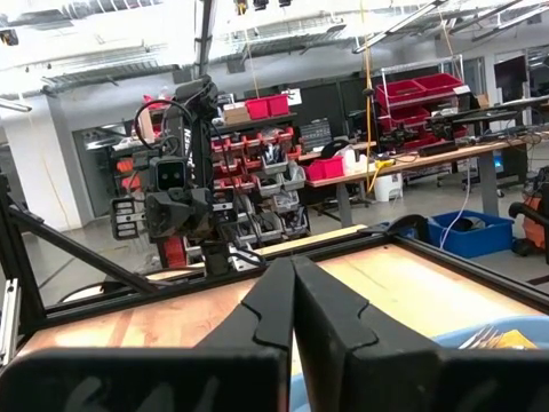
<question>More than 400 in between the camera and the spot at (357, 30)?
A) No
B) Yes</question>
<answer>A</answer>
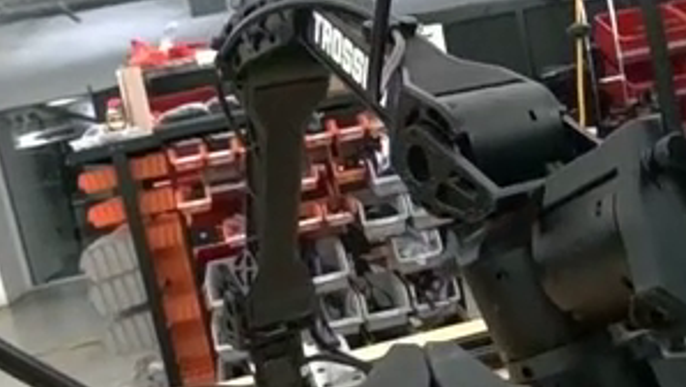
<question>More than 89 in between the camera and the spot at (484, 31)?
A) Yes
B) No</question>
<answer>A</answer>
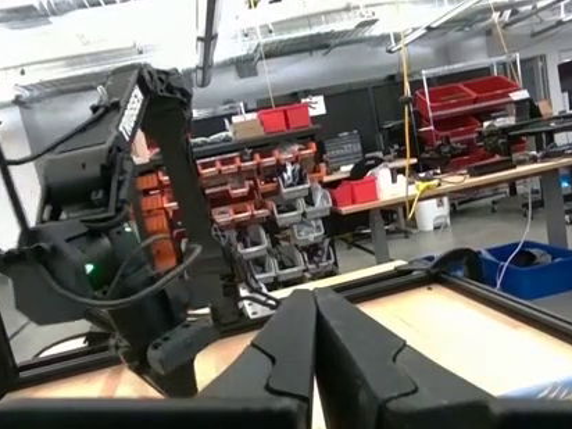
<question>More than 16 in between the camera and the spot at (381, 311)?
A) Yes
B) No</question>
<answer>A</answer>
